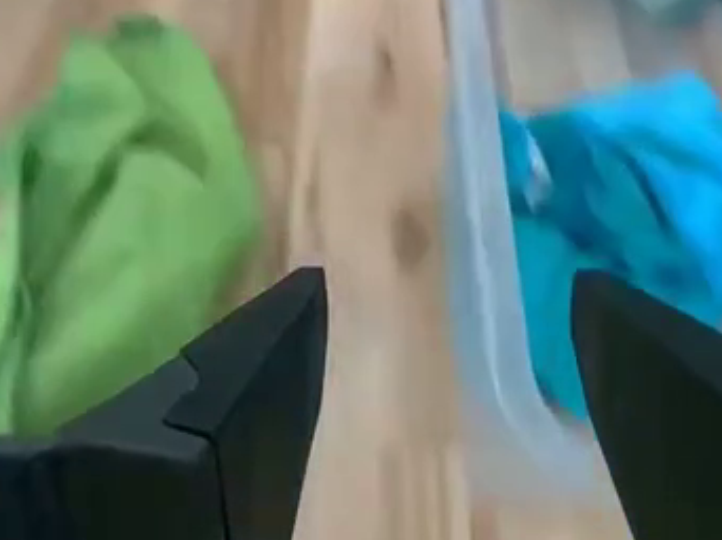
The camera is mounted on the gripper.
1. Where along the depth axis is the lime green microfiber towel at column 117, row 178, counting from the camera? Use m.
0.334 meters
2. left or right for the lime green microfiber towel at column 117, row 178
left
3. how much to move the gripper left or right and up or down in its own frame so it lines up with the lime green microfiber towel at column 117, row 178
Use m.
left: 0.147 meters, then down: 0.056 meters
